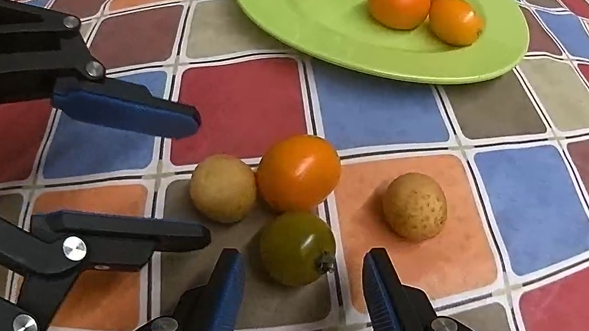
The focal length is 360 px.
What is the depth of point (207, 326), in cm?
7.8
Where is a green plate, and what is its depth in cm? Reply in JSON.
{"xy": [285, 15], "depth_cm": 20.9}
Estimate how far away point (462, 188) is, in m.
0.163
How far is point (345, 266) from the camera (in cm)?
14.0
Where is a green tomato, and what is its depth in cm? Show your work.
Pixel: (296, 247)
Edges: (259, 252), (335, 248)
Size in the image = √((335 - 259)² + (252 - 248)²) = 76 px
Physical size ≈ 2.7 cm
Distance from the camera = focal length · physical size / size in the image = 360 · 2.7 / 76 = 12.8 cm
